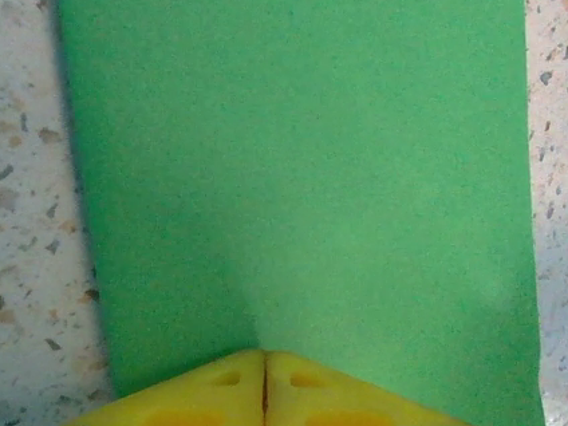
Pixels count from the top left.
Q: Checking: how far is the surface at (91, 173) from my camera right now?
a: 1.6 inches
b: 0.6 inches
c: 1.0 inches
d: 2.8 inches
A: d
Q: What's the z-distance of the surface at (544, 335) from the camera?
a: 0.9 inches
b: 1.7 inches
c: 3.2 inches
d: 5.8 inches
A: d
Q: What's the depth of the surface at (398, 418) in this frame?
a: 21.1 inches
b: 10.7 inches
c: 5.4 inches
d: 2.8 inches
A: d
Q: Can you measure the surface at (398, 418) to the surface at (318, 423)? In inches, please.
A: 0.4 inches
